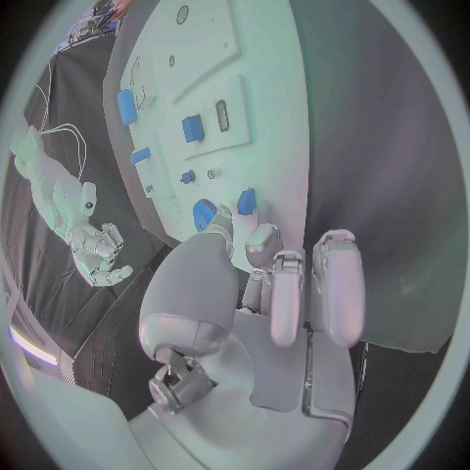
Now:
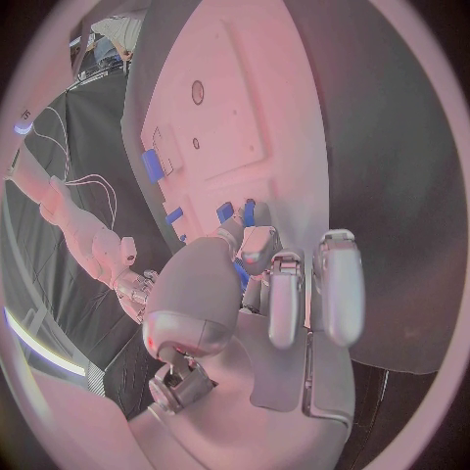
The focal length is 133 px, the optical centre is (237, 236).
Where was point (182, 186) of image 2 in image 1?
[153, 123]
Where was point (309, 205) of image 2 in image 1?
[287, 99]
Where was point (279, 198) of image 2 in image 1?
[253, 97]
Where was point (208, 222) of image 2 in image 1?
[174, 158]
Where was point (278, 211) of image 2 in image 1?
[251, 113]
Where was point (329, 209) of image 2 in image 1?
[310, 104]
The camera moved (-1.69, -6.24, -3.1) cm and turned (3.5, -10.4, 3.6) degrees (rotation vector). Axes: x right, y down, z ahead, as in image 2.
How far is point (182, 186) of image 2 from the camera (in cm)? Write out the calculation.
Same point in image 1: (153, 123)
Lens distortion: too large to triangulate
Depth ~ 24.1 cm
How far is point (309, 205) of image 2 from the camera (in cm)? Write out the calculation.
Same point in image 1: (287, 99)
Lens distortion: too large to triangulate
Depth ~ 10.8 cm
